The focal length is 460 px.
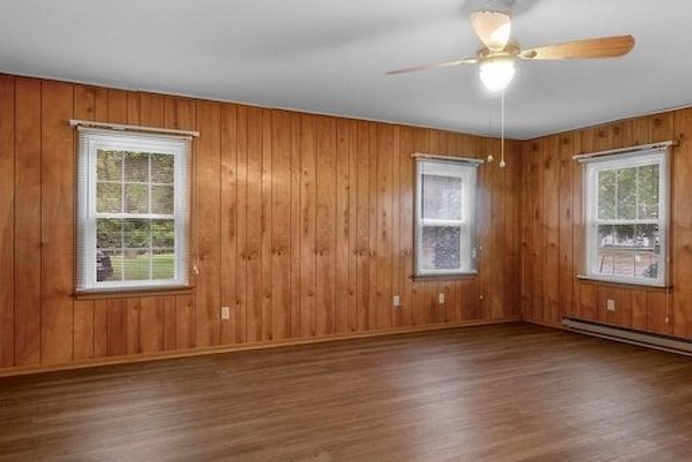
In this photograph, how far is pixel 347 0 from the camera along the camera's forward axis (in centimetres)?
248

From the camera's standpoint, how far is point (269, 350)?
4.45 meters

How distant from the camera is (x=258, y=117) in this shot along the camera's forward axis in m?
4.57

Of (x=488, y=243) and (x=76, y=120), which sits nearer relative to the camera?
(x=76, y=120)

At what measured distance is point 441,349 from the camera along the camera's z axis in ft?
15.1

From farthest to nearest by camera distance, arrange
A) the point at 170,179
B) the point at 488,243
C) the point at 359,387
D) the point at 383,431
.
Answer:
1. the point at 488,243
2. the point at 170,179
3. the point at 359,387
4. the point at 383,431

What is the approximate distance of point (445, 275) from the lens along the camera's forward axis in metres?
5.70

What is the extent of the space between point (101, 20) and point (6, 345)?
2654 millimetres

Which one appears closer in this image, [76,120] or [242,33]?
[242,33]

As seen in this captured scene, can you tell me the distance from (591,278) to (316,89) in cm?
383

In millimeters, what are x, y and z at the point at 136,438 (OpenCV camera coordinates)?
(-1166, 1157, 2507)

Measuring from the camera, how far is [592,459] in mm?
2407

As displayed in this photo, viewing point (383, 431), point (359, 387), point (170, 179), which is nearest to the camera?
point (383, 431)

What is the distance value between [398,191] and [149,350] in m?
3.13

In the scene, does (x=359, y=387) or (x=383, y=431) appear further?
(x=359, y=387)

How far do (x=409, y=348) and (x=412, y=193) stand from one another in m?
1.83

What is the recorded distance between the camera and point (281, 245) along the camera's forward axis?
4.70 metres

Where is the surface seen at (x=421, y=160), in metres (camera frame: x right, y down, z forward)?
(0.88, -0.83, 5.53)

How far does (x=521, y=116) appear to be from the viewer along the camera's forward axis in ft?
16.5

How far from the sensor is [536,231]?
6113 mm

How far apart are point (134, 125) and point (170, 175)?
0.53 metres

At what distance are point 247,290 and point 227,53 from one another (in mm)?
2277

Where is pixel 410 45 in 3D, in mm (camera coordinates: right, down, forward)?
(418, -1219, 3070)
